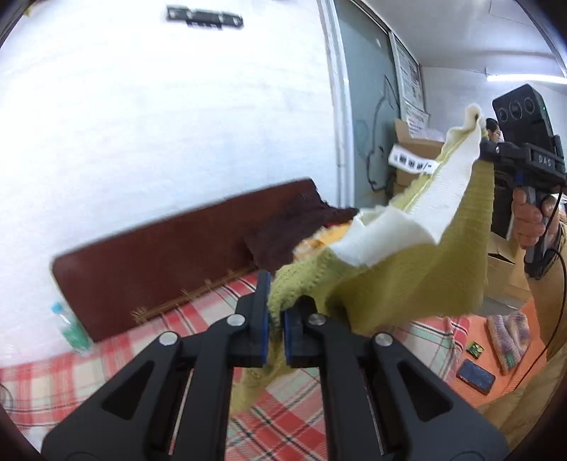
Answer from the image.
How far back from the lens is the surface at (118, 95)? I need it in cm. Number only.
33.0

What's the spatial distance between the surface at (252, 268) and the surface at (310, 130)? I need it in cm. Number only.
53.3

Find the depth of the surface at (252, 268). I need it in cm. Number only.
66.6

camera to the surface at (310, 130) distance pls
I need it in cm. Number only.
75.6

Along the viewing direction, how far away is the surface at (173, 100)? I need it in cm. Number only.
42.4

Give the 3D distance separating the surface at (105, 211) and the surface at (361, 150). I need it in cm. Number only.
110.3

